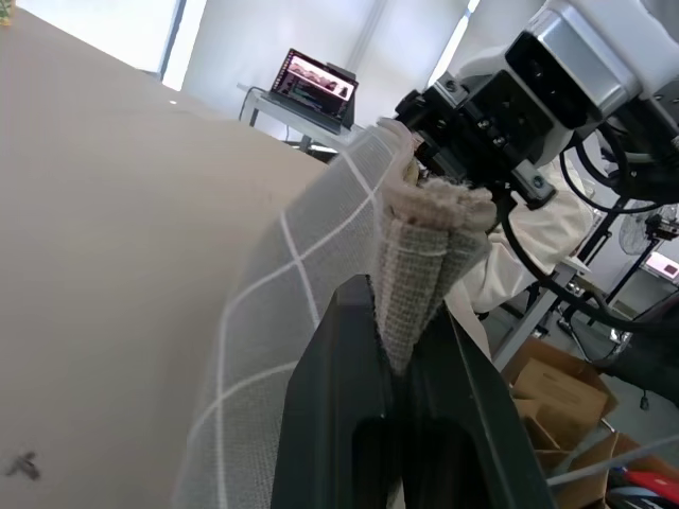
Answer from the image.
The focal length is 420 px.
Prompt: What's the depth of the spot at pixel column 318, row 271 in this frame?
Response: 5.0 in.

Prompt: What's the depth of the spot at pixel column 455, row 109 in this frame?
Response: 7.8 in.

Prompt: What's the depth of the spot at pixel column 421, row 262 in this frame?
Response: 2.4 in.

